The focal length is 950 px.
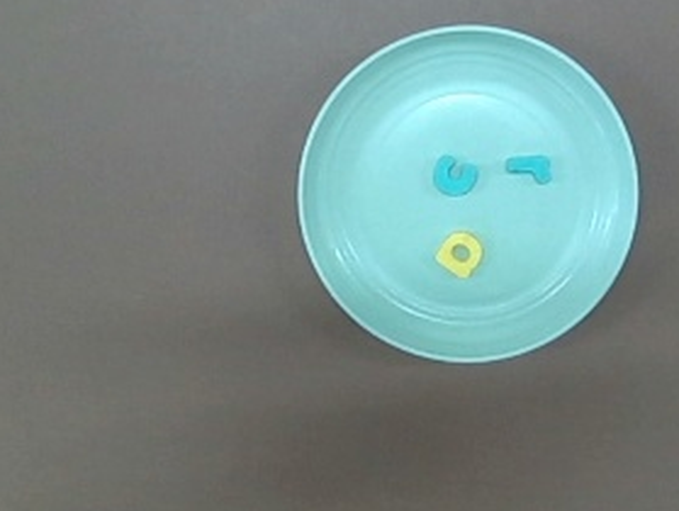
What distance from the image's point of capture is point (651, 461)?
1.927 ft

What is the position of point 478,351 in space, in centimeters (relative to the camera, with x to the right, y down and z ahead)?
(8.4, 5.7, 56.4)

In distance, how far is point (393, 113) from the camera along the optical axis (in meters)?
0.56

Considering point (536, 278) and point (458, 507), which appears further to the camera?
point (458, 507)

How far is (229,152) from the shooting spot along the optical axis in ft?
1.89

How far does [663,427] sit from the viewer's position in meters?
0.58

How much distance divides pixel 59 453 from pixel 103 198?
0.550 ft

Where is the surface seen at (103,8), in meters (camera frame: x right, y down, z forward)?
(-0.139, -0.147, 0.568)

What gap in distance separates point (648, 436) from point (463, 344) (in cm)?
13.6

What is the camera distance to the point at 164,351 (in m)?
0.60

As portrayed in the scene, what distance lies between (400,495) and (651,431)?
16.4cm

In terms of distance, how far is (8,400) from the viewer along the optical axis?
0.62m

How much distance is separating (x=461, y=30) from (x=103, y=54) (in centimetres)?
21.4

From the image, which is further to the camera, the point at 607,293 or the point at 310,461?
the point at 310,461

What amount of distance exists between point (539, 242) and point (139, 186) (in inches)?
9.62

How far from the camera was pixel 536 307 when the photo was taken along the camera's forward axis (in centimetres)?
56.3

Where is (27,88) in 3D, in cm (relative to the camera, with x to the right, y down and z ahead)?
(-18.6, -10.1, 58.1)

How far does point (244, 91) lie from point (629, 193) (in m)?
0.23

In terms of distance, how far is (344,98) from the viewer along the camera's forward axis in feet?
1.79

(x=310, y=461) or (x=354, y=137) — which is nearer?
(x=354, y=137)

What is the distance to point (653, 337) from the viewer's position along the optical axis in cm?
57.3
